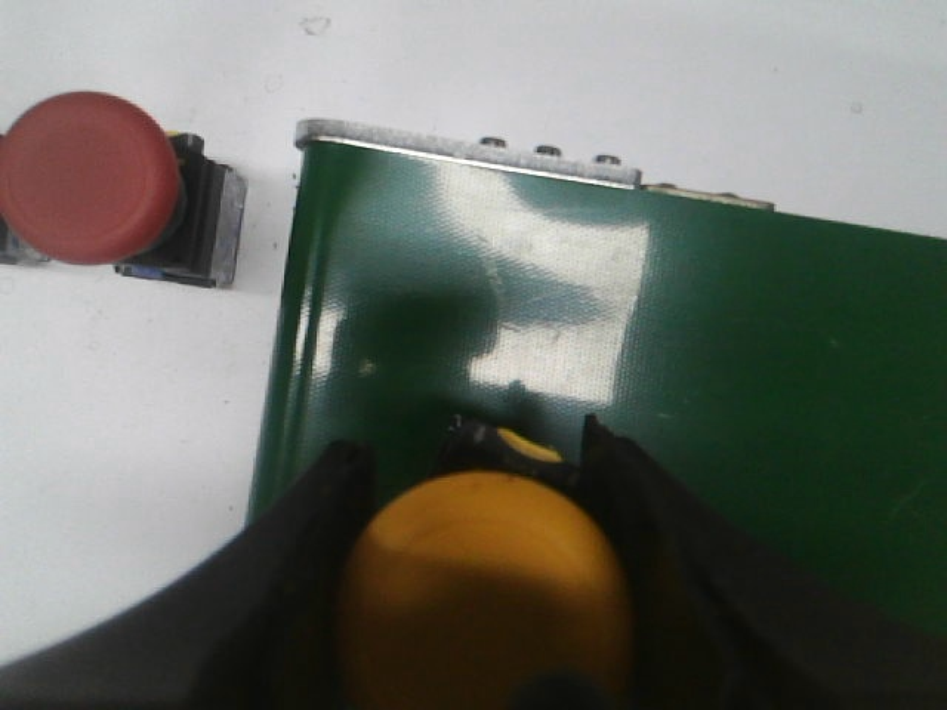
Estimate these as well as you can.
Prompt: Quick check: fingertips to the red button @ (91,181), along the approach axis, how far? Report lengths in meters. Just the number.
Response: 0.063

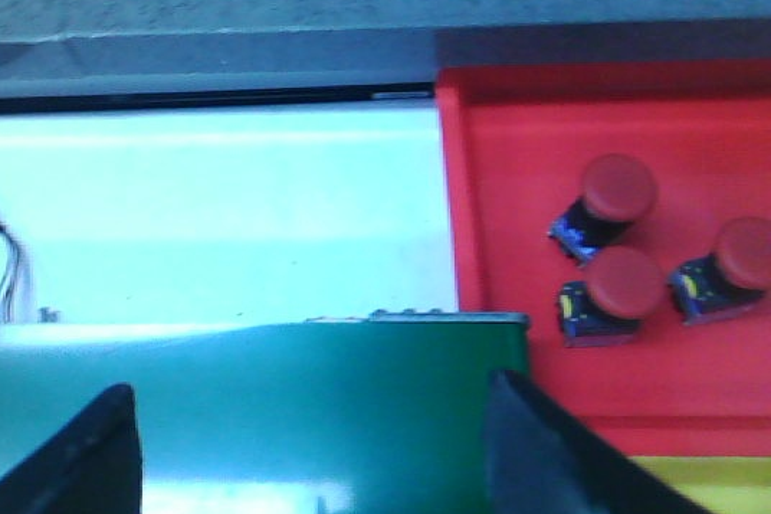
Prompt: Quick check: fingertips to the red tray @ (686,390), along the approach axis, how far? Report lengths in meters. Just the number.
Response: 0.231

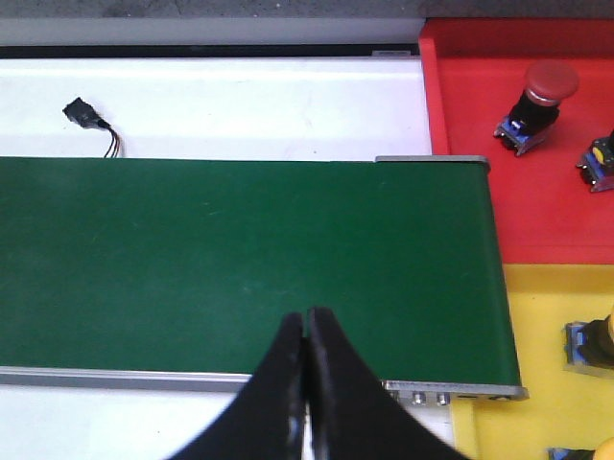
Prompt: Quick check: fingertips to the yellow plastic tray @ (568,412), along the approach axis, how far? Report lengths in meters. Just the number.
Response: 0.140

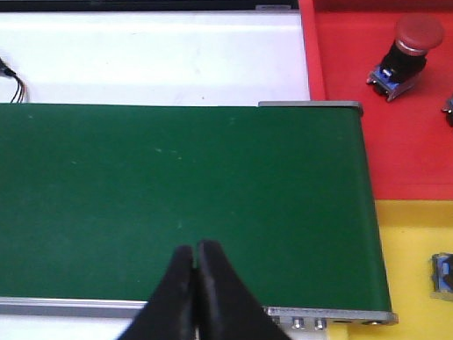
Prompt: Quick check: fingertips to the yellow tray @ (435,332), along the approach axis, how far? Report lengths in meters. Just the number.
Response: 0.145

